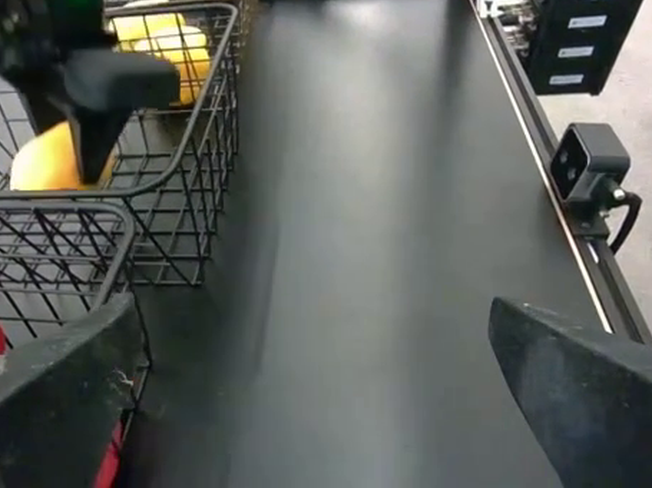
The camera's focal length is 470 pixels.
### Would cropping away the right half of the photo leave the yellow fruit at pixel column 45, row 165 in it?
(A) yes
(B) no
A

### If this photo were flipped top-to-bottom, on which side would the yellow fruit at pixel column 45, row 165 appear, right or left?
(A) right
(B) left
B

